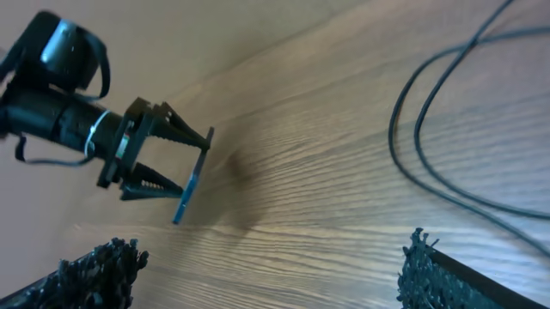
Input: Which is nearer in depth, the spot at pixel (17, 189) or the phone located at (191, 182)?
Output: the phone located at (191, 182)
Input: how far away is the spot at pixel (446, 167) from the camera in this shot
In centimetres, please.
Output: 26.9 cm
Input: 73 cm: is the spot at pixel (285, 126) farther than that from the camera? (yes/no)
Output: no
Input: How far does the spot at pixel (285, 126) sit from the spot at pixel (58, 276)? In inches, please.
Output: 15.3 in
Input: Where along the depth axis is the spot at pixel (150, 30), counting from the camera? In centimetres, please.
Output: 60.1 cm
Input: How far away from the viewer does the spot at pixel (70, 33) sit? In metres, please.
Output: 0.293 m
